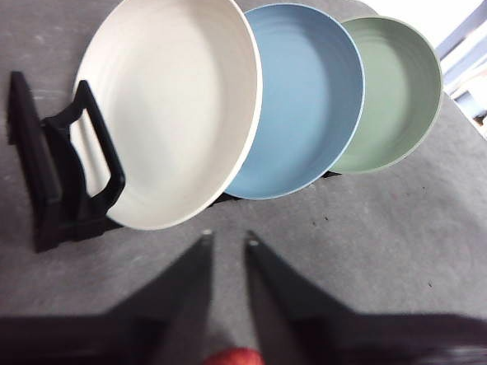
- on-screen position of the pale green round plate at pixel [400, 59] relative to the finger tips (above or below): above
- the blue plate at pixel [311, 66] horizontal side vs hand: right
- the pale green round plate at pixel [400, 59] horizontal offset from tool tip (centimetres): 21.2 to the right
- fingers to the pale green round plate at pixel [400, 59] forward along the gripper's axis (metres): 0.372
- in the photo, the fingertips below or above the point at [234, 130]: below
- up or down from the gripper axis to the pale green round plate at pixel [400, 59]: up
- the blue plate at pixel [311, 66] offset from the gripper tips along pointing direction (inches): 11.1
